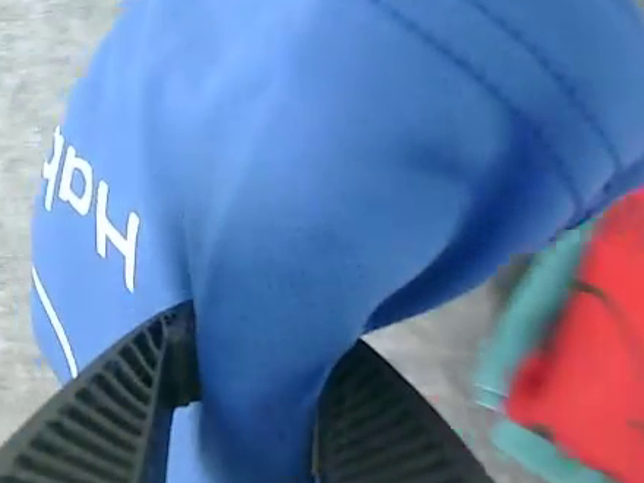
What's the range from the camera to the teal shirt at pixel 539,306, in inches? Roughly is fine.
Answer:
9 in
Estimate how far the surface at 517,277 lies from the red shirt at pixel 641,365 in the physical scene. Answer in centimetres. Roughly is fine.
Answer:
6 cm
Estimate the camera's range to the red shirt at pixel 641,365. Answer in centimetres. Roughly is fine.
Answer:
21 cm
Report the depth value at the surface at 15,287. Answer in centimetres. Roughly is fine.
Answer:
28 cm
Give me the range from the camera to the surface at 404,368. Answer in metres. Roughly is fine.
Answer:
0.27 m
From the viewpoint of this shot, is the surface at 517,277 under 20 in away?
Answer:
yes
